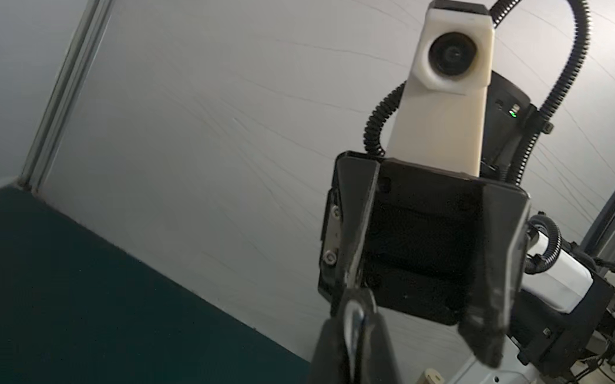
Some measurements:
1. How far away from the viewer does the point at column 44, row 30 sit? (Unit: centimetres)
68.5 cm
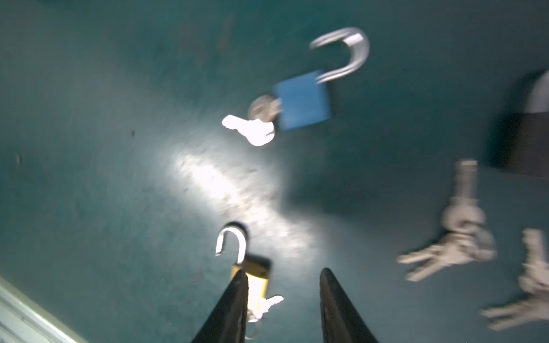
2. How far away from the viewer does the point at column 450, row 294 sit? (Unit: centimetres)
12.2 cm
